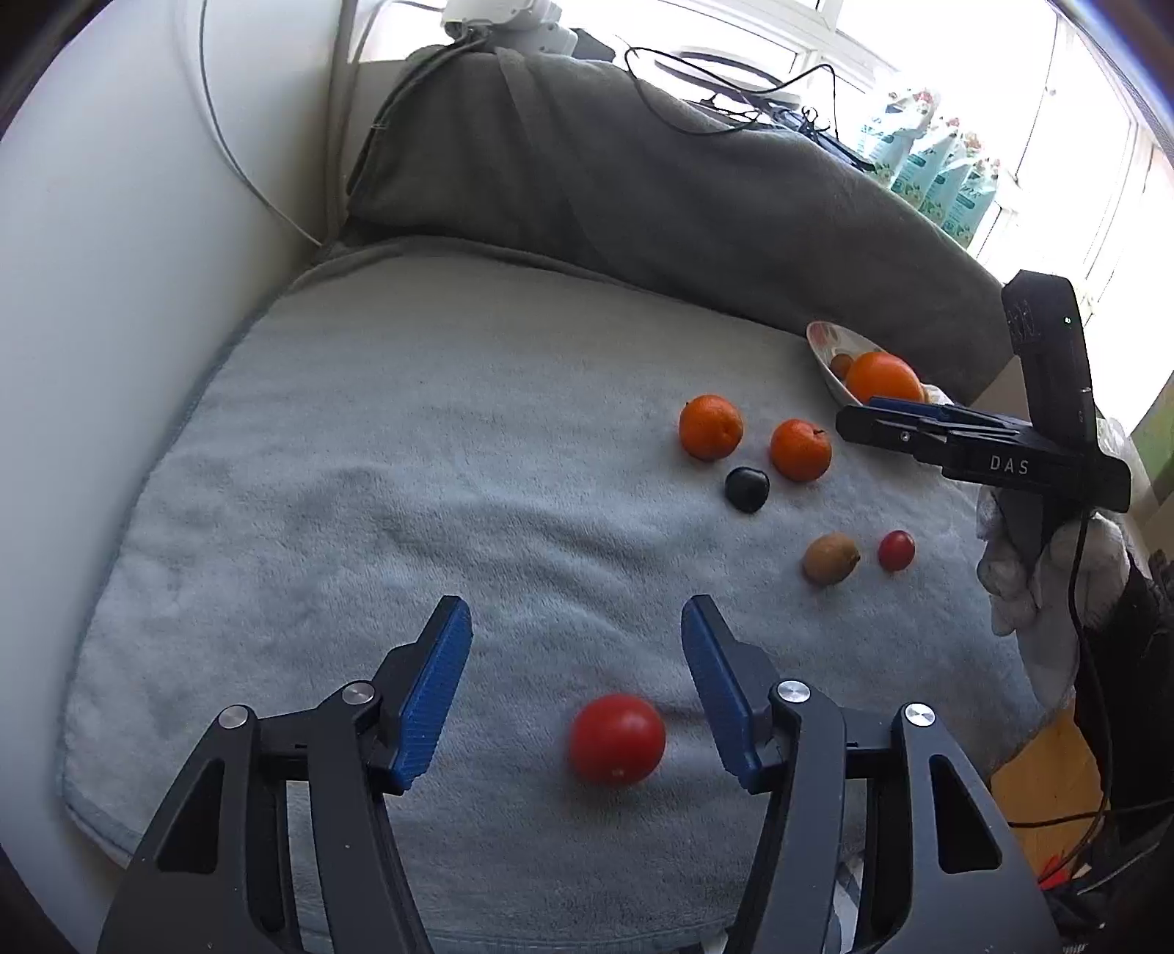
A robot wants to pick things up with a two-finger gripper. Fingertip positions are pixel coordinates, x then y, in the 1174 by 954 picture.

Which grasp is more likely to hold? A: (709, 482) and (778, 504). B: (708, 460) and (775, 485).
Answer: A

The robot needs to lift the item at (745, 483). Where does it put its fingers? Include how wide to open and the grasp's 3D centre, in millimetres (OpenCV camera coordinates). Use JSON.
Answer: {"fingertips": [[719, 520], [766, 467]], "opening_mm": 61, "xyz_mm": [90, 2, 232]}

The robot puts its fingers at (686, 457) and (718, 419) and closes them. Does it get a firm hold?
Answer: Yes

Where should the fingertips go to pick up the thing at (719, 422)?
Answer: [[681, 400], [732, 481]]

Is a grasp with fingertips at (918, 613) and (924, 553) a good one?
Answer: No

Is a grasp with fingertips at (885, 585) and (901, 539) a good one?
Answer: Yes

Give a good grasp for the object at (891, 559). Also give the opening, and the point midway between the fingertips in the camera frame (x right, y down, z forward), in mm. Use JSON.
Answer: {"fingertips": [[866, 537], [913, 574]], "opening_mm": 44, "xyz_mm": [191, 42, 225]}

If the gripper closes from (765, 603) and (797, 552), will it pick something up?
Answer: No

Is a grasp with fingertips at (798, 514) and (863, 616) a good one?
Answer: Yes

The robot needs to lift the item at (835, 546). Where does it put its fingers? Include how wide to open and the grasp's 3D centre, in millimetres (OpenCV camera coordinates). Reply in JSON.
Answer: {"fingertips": [[790, 539], [854, 591]], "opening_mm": 47, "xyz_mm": [127, 40, 207]}

